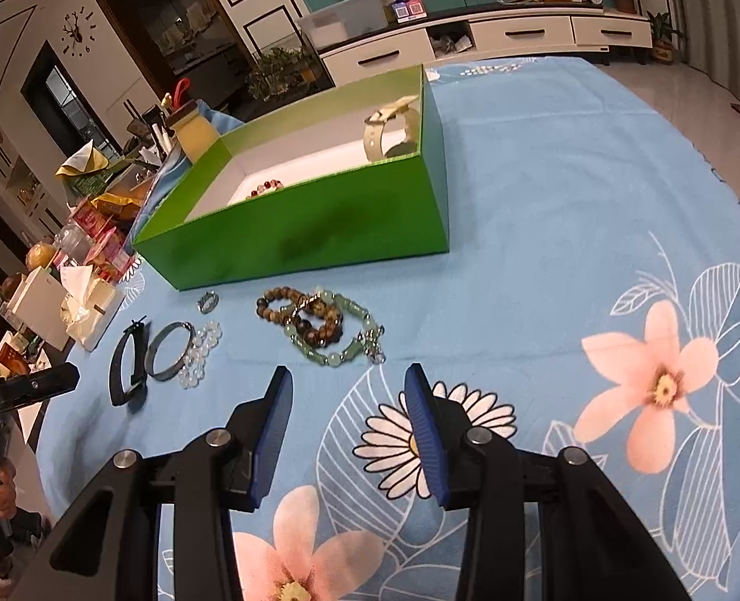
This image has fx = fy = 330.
Q1. Work out how much farther the point at (208, 93) lies from the camera than the point at (285, 150) does.
a. 737.4 cm
b. 1361.9 cm
c. 399.2 cm
d. 216.2 cm
A1. d

Q2. The point at (195, 223) is how far from the camera?
a. 12.5 cm
b. 21.4 cm
A2. b

Q3. Could you estimate how far the point at (317, 340) is from the camera?
a. 19.7 cm
b. 39.0 cm
A3. a

Q4. is the point at (612, 298) behind the point at (425, 101) depth-wise
a. No
b. Yes
A4. a

Q5. Need depth of the point at (225, 288) from the camera.
a. 27.4 cm
b. 52.6 cm
A5. a

Q6. Compute the norm of the vector from the point at (225, 288) to the point at (425, 101).
a. 22.7 cm
b. 10.4 cm
A6. a

